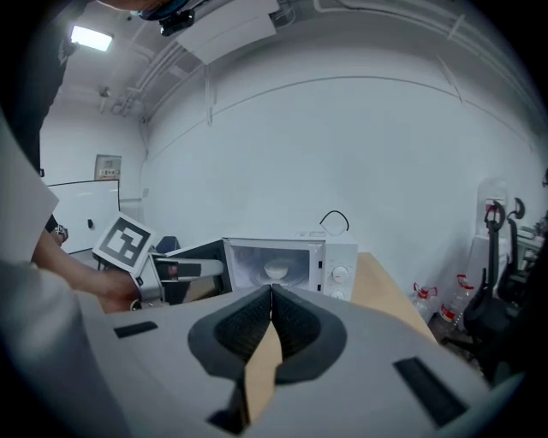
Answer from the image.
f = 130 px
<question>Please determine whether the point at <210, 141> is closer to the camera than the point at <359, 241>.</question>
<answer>No.</answer>
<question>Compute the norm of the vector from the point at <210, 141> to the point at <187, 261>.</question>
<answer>Approx. 128.5 cm.</answer>
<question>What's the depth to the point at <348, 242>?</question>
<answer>Approx. 27.4 cm.</answer>
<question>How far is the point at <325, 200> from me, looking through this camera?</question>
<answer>Approx. 79.5 cm.</answer>
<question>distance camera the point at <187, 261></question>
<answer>Approx. 16.4 cm.</answer>
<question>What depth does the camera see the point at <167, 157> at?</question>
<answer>Approx. 130.8 cm.</answer>
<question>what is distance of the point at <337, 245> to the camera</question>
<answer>Approx. 27.4 cm.</answer>
